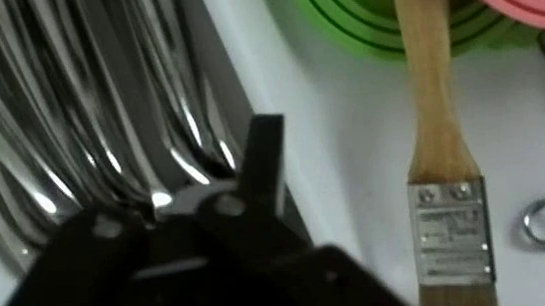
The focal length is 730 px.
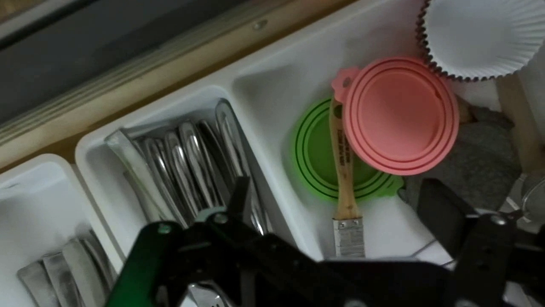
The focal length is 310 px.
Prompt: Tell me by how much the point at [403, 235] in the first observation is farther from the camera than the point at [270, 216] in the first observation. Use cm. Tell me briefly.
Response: Around 14.5 centimeters, I think.

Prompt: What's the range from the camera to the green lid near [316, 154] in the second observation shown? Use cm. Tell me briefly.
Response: About 25.6 centimeters from the camera.

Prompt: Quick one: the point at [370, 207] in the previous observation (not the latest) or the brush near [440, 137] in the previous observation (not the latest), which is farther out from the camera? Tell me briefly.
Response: That's the point at [370, 207] in the previous observation (not the latest).

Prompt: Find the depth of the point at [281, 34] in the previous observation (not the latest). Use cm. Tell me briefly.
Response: It's about 24.0 centimeters away.

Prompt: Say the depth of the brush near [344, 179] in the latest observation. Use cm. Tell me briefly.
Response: Maybe 25.0 centimeters.

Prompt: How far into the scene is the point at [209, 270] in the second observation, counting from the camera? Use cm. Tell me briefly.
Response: It's about 11.6 centimeters away.

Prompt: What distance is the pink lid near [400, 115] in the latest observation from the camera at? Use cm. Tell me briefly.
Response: Looks like 23.4 centimeters.

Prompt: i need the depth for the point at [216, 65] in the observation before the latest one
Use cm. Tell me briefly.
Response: 23.8 centimeters from the camera.

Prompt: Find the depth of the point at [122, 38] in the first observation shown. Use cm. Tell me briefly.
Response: 23.8 centimeters from the camera.

